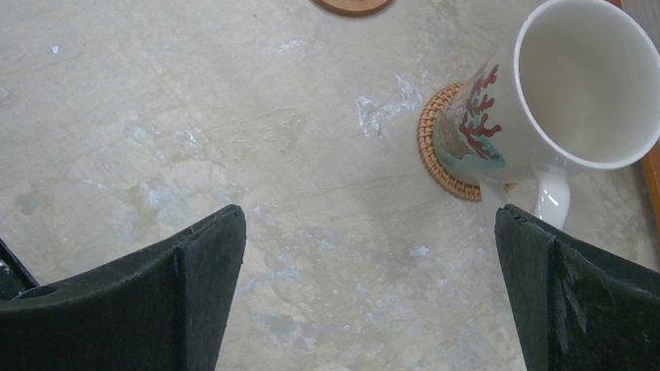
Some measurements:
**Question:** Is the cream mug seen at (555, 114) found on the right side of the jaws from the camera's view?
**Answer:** yes

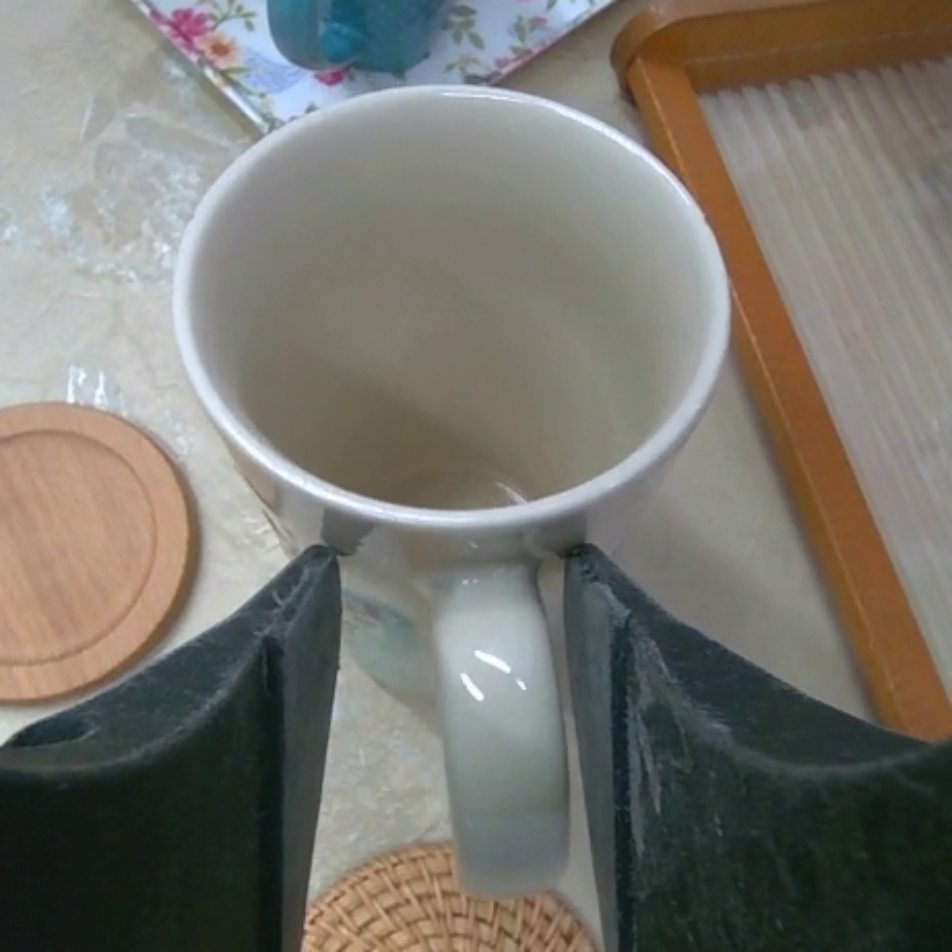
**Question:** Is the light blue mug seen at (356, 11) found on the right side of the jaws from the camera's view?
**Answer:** no

